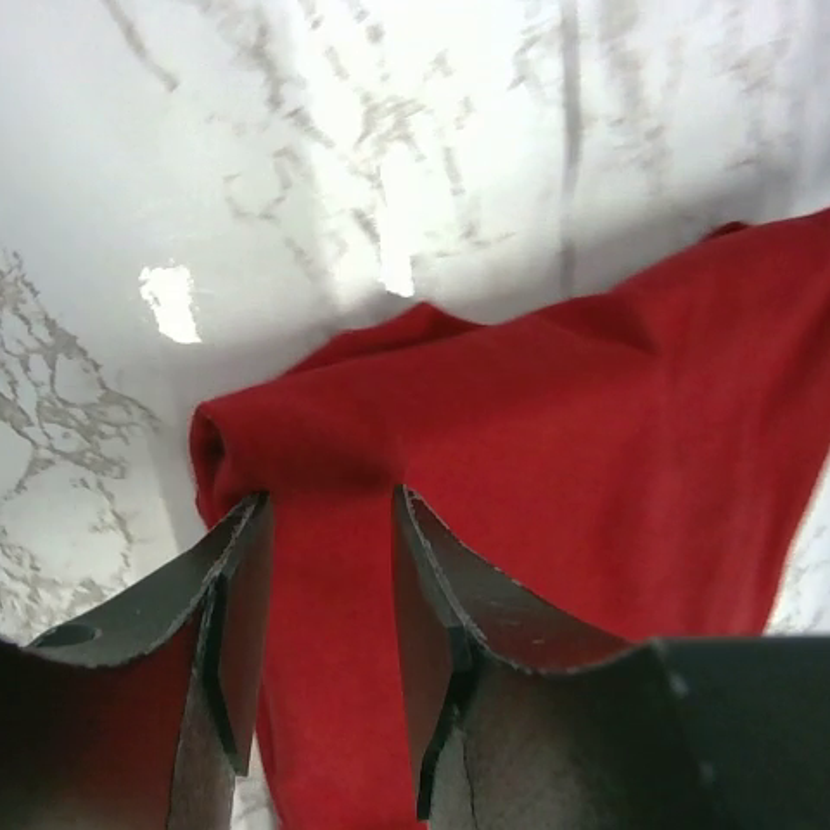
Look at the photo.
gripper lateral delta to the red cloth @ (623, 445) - Right by 3.5 inches.
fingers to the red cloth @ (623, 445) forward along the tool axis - 1.6 inches.
